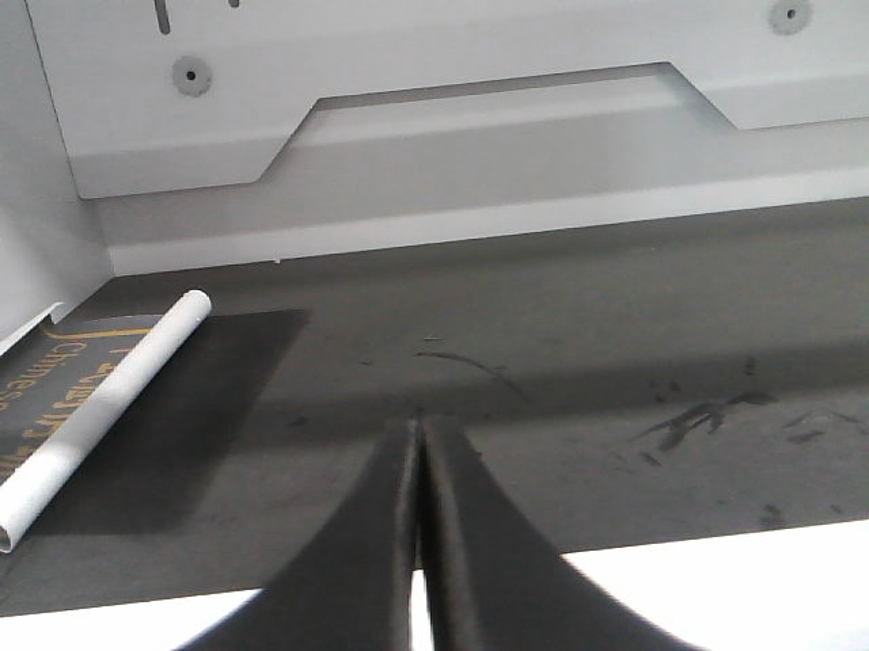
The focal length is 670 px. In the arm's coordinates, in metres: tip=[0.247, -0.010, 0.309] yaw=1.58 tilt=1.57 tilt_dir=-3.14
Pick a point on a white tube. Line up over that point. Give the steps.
White tube: at (31, 487)
Going straight down, the gripper lands: below the picture
Offset right in the picture ≈ -0.279 m
Offset up in the picture ≈ 0.287 m
Picture right, in the arm's axes = (cos(yaw), sin(yaw)) = (cos(1.58), sin(1.58)) = (-0.009, 1.000)
Picture up, in the arm's axes = (-sin(yaw), cos(yaw)) = (-1.000, -0.009)
Move = offset right * picture right + offset up * picture up = -0.279 * (-0.009, 1.000) + 0.287 * (-1.000, -0.009) = (-0.284, -0.282) m
Goal = tip + move = (0.247, -0.010) + (-0.284, -0.282) = (-0.037, -0.292) m
Length of the move = sqrt((-0.284)^2 + (-0.282)^2) = 0.400 m
Already lined up (within 0.02 m)? 0.400 >= 0.02, so no
